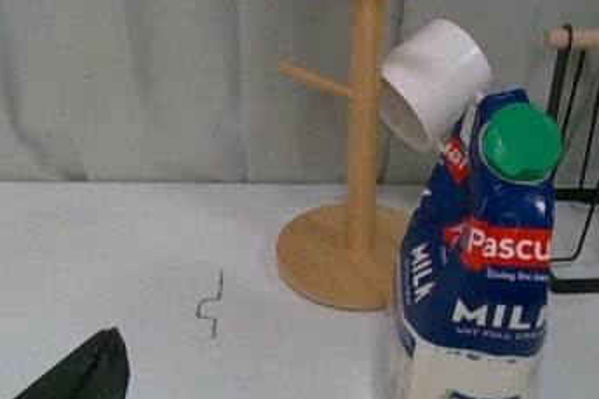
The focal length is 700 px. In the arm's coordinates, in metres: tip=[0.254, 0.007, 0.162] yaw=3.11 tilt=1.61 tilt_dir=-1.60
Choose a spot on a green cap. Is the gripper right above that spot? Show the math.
Green cap: at (521, 145)
Spot straight below the gripper: below the picture
Error right in the picture ≈ 0.067 m
Error up in the picture ≈ 0.169 m
Picture right, in the arm's axes = (cos(yaw), sin(yaw)) = (cos(3.11), sin(3.11)) = (-1.000, 0.032)
Picture up, in the arm's axes = (-sin(yaw), cos(yaw)) = (-0.032, -1.000)
Move = error right * picture right + error up * picture up = 0.067 * (-1.000, 0.032) + 0.169 * (-0.032, -1.000) = (-0.072, -0.167) m
Goal = tip + move = (0.254, 0.007) + (-0.072, -0.167) = (0.182, -0.160) m
Length of the move = sqrt((-0.072)^2 + (-0.167)^2) = 0.182 m
Lined up (within 0.02 m)? 0.182 >= 0.02, so no
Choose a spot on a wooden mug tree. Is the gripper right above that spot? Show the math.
Wooden mug tree: at (336, 253)
Spot straight below the gripper: below the picture
Error right in the picture ≈ 0.001 m
Error up in the picture ≈ 0.364 m
Picture right, in the arm's axes = (cos(yaw), sin(yaw)) = (cos(3.11), sin(3.11)) = (-1.000, 0.032)
Picture up, in the arm's axes = (-sin(yaw), cos(yaw)) = (-0.032, -1.000)
Move = error right * picture right + error up * picture up = 0.001 * (-1.000, 0.032) + 0.364 * (-0.032, -1.000) = (-0.013, -0.364) m
Goal = tip + move = (0.254, 0.007) + (-0.013, -0.364) = (0.241, -0.357) m
Length of the move = sqrt((-0.013)^2 + (-0.364)^2) = 0.364 m
Lined up (within 0.02 m)? 0.364 >= 0.02, so no
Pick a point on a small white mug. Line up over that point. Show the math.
Small white mug: at (436, 70)
Spot straight below the gripper: below the picture
Error right in the picture ≈ 0.062 m
Error up in the picture ≈ 0.370 m
Picture right, in the arm's axes = (cos(yaw), sin(yaw)) = (cos(3.11), sin(3.11)) = (-1.000, 0.032)
Picture up, in the arm's axes = (-sin(yaw), cos(yaw)) = (-0.032, -1.000)
Move = error right * picture right + error up * picture up = 0.062 * (-1.000, 0.032) + 0.370 * (-0.032, -1.000) = (-0.074, -0.368) m
Goal = tip + move = (0.254, 0.007) + (-0.074, -0.368) = (0.180, -0.361) m
Length of the move = sqrt((-0.074)^2 + (-0.368)^2) = 0.375 m
Lined up before the move (within 0.02 m)? 0.375 >= 0.02, so no
